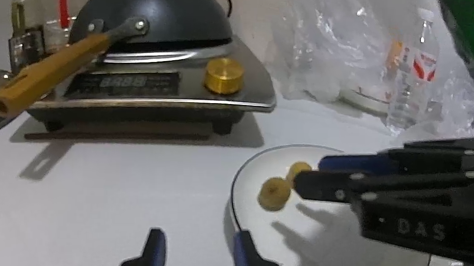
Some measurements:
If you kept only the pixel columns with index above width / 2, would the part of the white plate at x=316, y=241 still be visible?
yes
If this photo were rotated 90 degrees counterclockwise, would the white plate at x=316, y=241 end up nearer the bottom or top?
top
